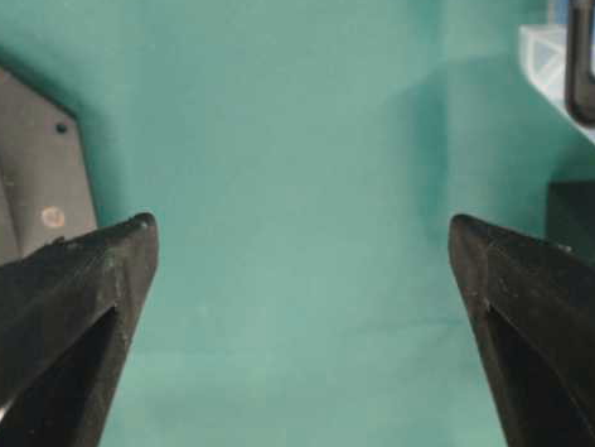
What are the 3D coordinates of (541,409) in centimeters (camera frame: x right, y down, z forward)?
(3.9, 3.0, 13.0)

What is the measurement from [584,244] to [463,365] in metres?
0.12

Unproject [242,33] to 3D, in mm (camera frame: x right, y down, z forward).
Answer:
(-26, -89, 372)

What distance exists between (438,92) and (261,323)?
0.508 ft

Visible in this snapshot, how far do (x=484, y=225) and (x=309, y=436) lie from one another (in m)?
0.34

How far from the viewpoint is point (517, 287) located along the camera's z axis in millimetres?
124

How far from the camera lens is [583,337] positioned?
0.331 ft

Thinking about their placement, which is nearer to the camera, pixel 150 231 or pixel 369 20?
pixel 150 231

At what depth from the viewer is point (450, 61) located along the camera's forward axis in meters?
0.38

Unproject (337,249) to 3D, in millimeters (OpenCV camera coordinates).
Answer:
(21, 14, 421)

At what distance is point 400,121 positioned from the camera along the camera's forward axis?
39.4cm

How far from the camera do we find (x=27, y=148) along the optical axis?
383 mm

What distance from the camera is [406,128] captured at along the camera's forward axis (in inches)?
15.57

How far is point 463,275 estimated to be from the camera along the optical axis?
152mm

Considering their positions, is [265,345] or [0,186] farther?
[265,345]

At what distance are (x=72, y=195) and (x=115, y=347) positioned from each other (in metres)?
0.26

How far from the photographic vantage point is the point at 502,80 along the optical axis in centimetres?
38.8

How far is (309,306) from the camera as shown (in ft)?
1.43

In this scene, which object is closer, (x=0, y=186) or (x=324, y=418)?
(x=0, y=186)

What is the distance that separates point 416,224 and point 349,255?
0.126ft

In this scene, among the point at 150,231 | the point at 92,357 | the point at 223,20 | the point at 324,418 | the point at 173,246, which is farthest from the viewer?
the point at 324,418

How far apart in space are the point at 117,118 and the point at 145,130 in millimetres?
14

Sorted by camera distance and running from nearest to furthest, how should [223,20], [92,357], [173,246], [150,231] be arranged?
[92,357] < [150,231] < [223,20] < [173,246]
